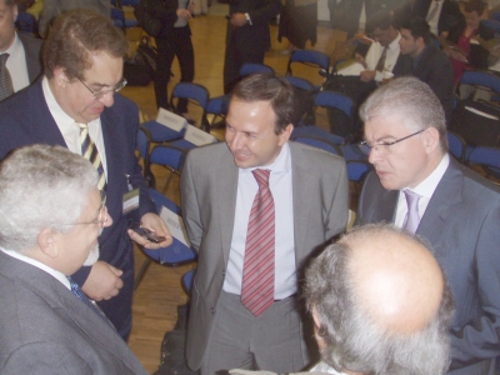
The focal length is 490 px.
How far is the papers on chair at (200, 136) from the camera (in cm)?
477.0
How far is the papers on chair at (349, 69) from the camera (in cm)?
624.0
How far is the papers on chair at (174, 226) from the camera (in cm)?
349.5
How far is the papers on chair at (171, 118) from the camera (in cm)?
510.0
